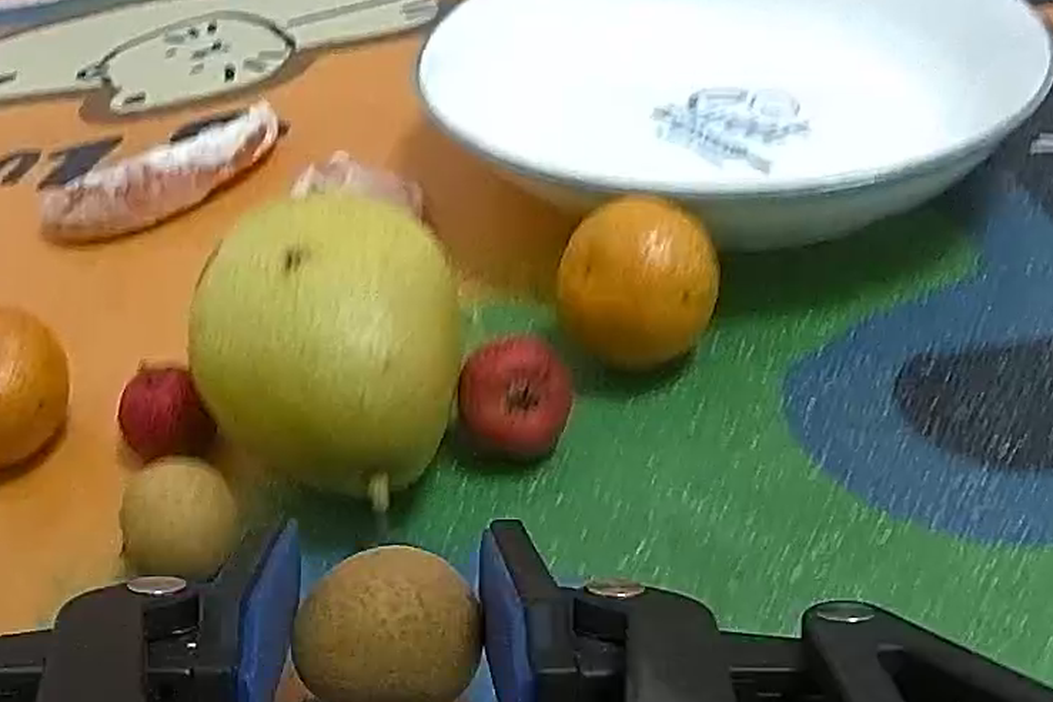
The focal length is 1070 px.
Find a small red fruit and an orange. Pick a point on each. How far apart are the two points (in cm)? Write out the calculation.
Small red fruit: at (514, 395), depth: about 23.1 cm
Orange: at (638, 264), depth: about 23.6 cm
Offset across the image: about 4.1 cm
Depth offset = 23.6 - 23.1 = 0.5 cm
Distance = sqrt(offset across the image^2 + depth offset^2) = sqrt(4.1^2 + 0.5^2) = 4.1 cm
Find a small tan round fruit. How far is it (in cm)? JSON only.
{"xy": [385, 624], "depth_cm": 12.2}
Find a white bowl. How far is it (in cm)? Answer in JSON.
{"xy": [899, 186], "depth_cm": 24.0}
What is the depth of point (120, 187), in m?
0.358
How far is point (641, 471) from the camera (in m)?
0.230
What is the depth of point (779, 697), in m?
0.089
